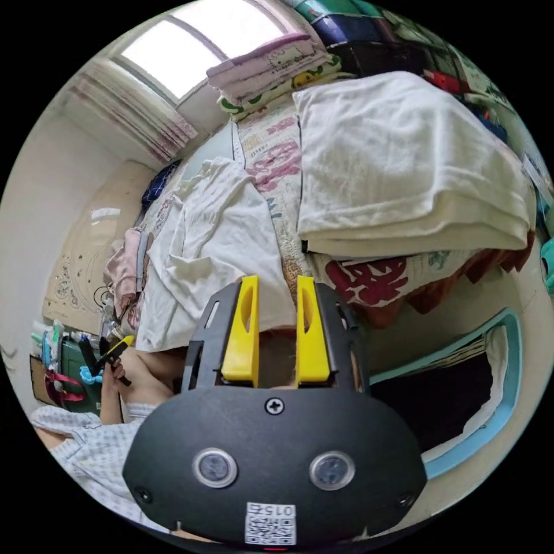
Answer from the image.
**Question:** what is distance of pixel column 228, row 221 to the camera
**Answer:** 535 millimeters.

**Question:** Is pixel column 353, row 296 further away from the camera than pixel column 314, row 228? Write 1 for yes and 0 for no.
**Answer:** 1

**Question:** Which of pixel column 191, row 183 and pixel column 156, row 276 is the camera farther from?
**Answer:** Pixel column 191, row 183.

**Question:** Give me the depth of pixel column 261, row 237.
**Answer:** 452 millimeters.

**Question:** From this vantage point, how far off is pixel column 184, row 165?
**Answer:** 1754 millimeters.

